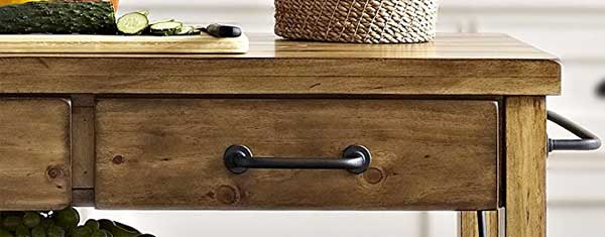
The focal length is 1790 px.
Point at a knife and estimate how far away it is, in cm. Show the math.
Location: (222, 30)
Opposite edges: (198, 28), (241, 32)
Size in pixels = √((241 − 198)² + (32 − 28)²) = 43 px
Real size ≈ 4.9 cm
Distance = focal length × real size ÷ size in pixels = 1790 × 4.9 ÷ 43 = 204.0 cm
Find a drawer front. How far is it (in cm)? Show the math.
Location: (297, 129)
Opposite edges: (98, 153), (497, 153)
Size in pixels = 497 − 98 = 399 px
Real size ≈ 43.5 cm
Distance = focal length × real size ÷ size in pixels = 1790 × 43.5 ÷ 399 = 195.2 cm
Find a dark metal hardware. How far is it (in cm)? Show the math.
Location: (250, 161)
Opposite edges: (224, 160), (370, 160)
Size in pixels = 370 − 224 = 146 px
Real size ≈ 15.8 cm
Distance = focal length × real size ÷ size in pixels = 1790 × 15.8 ÷ 146 = 193.7 cm
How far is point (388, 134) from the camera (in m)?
1.95
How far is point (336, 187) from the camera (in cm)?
196.6
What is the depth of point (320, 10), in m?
2.28
